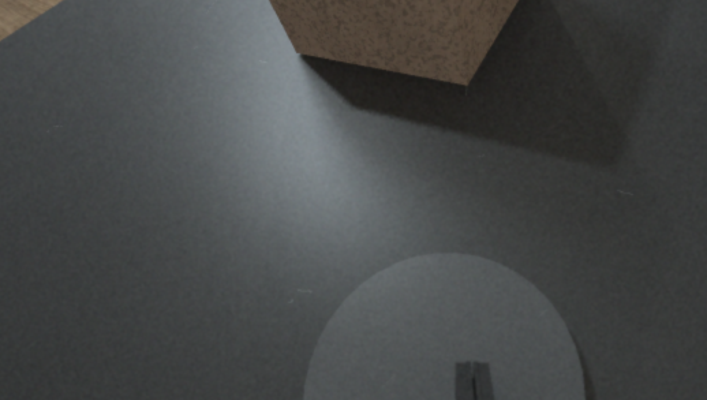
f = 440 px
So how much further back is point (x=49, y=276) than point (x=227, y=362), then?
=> approximately 0.058 m
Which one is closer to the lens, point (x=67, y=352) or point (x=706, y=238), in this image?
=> point (x=706, y=238)
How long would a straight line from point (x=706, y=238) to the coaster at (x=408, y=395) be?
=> approximately 0.116 m
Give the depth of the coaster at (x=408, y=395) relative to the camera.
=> approximately 0.140 m
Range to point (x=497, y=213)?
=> approximately 0.169 m
